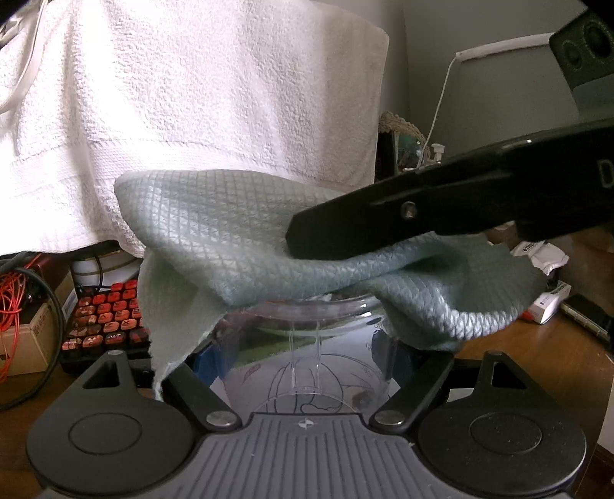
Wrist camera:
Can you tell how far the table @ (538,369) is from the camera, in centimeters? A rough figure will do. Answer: I'd say 19 cm.
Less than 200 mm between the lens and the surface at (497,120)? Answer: nope
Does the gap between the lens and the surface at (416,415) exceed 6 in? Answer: nope
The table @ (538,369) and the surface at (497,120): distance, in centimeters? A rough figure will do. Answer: About 39 cm.
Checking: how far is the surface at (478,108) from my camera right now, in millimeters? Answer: It's about 376 mm away.
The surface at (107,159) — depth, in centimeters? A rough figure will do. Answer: 22 cm or so.
